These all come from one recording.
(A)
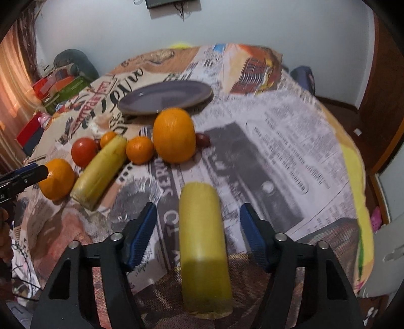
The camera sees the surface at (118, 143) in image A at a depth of 0.18 m.
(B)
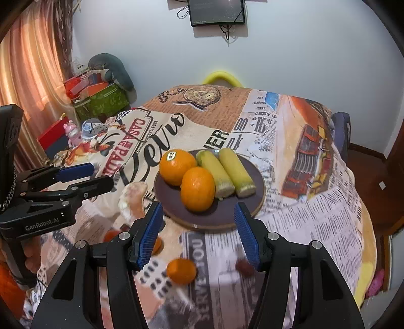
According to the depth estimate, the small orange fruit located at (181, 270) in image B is 0.16 m from the camera.
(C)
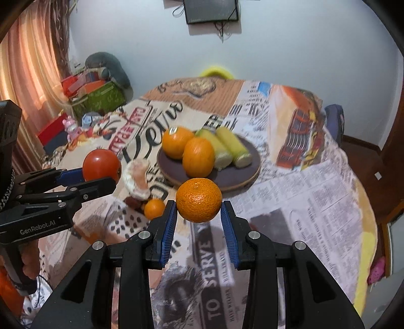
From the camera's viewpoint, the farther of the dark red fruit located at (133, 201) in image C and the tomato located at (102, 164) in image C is the dark red fruit.
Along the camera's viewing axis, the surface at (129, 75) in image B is 1.26 m out.
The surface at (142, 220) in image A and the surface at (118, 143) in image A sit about 0.14 m from each other.
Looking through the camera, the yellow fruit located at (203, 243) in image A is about 0.10 m away.
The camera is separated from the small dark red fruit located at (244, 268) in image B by 0.17 m.
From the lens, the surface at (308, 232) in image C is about 0.17 m away.
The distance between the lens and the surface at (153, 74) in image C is 1.24 m.
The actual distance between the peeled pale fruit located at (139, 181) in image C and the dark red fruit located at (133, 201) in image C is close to 0.04 m.
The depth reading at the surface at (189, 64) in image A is 0.43 m.
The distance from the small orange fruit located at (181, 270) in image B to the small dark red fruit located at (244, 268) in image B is 0.08 m.
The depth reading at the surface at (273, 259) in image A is 0.06 m.
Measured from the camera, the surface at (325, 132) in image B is 0.34 m away.
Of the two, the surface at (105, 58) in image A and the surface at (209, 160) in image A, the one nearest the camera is the surface at (209, 160) in image A.
